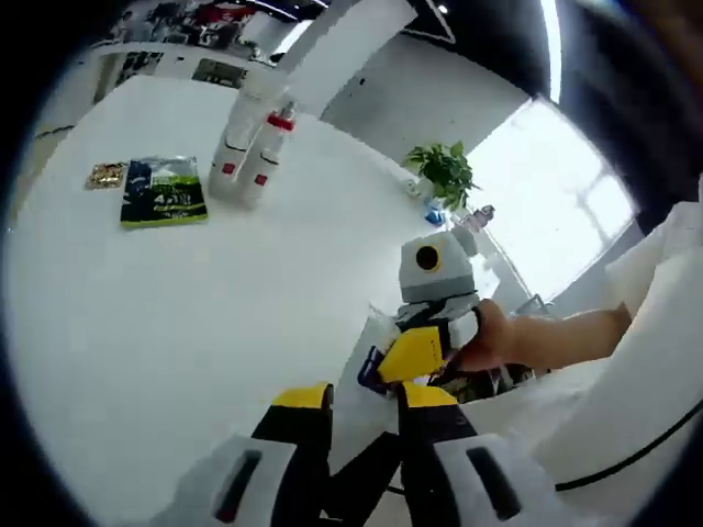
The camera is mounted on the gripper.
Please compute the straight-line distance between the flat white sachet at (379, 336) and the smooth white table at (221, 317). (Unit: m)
0.150m
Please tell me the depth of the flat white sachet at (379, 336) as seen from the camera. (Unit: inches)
5.2in
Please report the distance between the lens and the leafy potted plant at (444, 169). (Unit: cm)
94.2cm
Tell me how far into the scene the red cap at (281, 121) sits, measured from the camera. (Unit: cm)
23.5cm
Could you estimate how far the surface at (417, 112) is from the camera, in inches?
89.1in
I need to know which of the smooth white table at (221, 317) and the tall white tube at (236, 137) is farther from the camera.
the tall white tube
